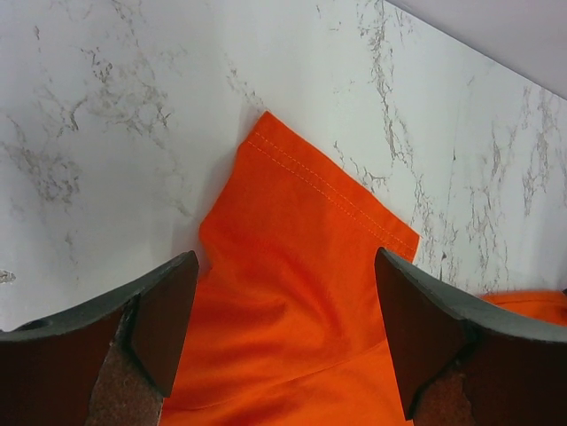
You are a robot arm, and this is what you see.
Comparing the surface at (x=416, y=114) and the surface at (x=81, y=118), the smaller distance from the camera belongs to the surface at (x=81, y=118).
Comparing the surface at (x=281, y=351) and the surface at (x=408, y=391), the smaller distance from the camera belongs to the surface at (x=408, y=391).
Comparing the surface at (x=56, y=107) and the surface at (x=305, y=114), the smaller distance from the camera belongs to the surface at (x=56, y=107).
